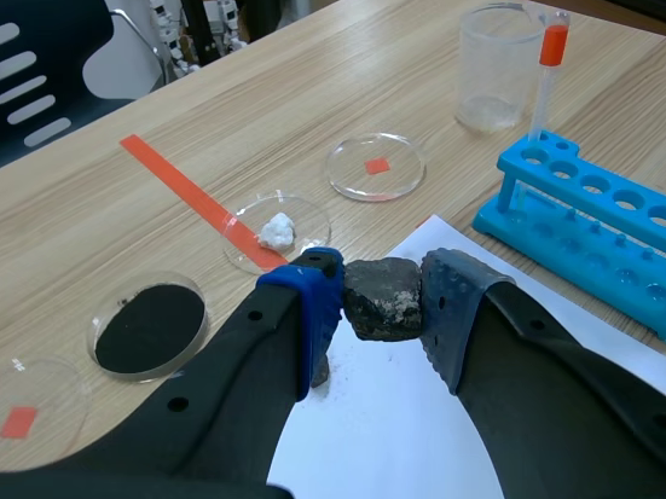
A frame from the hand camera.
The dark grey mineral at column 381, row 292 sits 13.6 centimeters from the camera.
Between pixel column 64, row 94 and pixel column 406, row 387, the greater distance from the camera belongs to pixel column 64, row 94.
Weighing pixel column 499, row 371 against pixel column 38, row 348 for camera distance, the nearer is pixel column 499, row 371.
